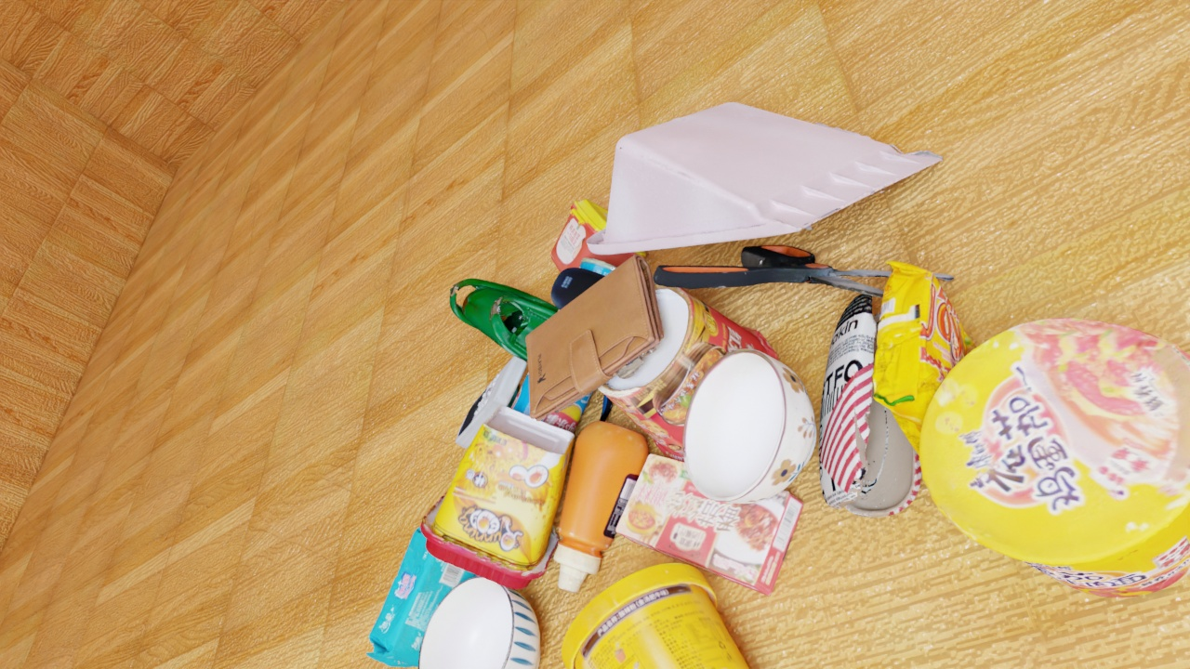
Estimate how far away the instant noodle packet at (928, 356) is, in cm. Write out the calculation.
Edges: (941, 274), (916, 450)
Actual size ~ 11.5 cm
Apparent size = sqrt((941 - 916)**2 + (450 - 274)**2) = 178 px
Focal length ~ 850 px
Depth = focal length * actual size / apparent size = 850 * 11.5 / 178 = 54.9 cm
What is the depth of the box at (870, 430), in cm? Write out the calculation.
Edges: (868, 296), (868, 516)
Actual size ~ 16.0 cm
Apparent size = 516 - 296 = 220 px
Depth = focal length * actual size / apparent size = 850 * 16.0 / 220 = 61.8 cm
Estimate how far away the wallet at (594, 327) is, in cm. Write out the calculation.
Edges: (641, 257), (531, 417)
Actual size ~ 16.2 cm
Apparent size = sqrt((641 - 531)**2 + (417 - 257)**2) = 194 px
Depth = focal length * actual size / apparent size = 850 * 16.2 / 194 = 71.0 cm
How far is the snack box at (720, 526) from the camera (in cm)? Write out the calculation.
Edges: (632, 487), (787, 549)
Actual size ~ 13.3 cm
Apparent size = sqrt((787 - 632)**2 + (549 - 487)**2) = 167 px
Depth = focal length * actual size / apparent size = 850 * 13.3 / 167 = 67.7 cm
